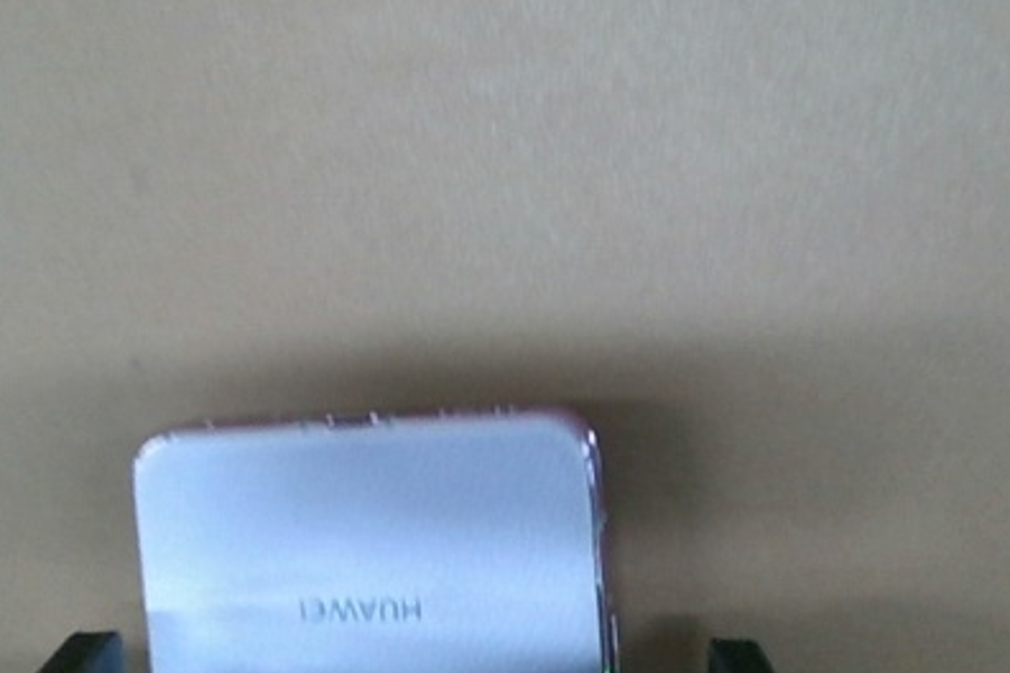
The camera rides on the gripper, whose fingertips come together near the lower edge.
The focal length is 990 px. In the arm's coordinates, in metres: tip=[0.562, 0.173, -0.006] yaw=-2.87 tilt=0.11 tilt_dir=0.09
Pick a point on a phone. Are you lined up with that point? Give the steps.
Phone: pixel (378, 600)
Where the gripper would land: (417, 659)
Offset right in the image ≈ -0.003 m
Offset up in the image ≈ 0.014 m
Image right, in the arm's axes = (cos(yaw), sin(yaw)) = (cos(-2.87), sin(-2.87)) = (-0.963, -0.268)
Image up, in the arm's axes = (-sin(yaw), cos(yaw)) = (0.268, -0.963)
Move = offset right × image right + offset up × image up = -0.003 × (-0.963, -0.268) + 0.014 × (0.268, -0.963) = (0.007, -0.013) m
Target = tip + move = (0.562, 0.173) + (0.007, -0.013) = (0.569, 0.160) m
Distance to move = √(0.007² + (-0.013)²) = 0.015 m
Lined up (within 0.02 m)? 0.015 < 0.02, so yes
